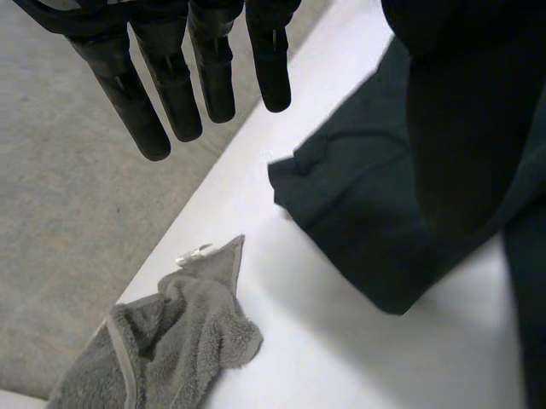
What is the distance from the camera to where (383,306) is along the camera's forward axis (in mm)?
233

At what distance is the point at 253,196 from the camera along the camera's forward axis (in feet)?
1.542

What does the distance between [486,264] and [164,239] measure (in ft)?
1.872

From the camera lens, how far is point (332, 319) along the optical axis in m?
0.259

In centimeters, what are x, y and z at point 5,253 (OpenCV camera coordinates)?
(-44.9, 7.7, 55.5)

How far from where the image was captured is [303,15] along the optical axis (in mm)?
756

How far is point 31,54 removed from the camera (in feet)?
1.745

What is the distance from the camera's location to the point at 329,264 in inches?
11.53

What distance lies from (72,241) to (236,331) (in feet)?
1.470

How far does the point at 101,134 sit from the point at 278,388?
1.760 feet

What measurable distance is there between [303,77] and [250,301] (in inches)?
17.31

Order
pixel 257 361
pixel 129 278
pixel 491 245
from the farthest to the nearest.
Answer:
1. pixel 129 278
2. pixel 257 361
3. pixel 491 245

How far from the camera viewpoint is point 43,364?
0.608 metres

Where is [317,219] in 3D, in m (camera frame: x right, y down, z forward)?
(0.042, 0.011, 0.318)

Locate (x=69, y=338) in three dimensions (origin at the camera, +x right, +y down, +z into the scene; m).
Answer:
(-0.383, 0.247, 0.622)

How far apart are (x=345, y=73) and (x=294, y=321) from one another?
36.5 centimetres

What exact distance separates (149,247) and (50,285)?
17.9 centimetres

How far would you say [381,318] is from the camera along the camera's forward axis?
23.4 centimetres

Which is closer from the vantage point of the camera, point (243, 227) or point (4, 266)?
point (243, 227)

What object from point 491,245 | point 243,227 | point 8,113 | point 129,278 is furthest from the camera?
point 129,278

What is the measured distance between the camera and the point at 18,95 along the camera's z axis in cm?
53.1

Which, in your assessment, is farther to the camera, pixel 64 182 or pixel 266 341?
pixel 64 182

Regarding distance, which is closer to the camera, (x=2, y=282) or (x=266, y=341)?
(x=266, y=341)
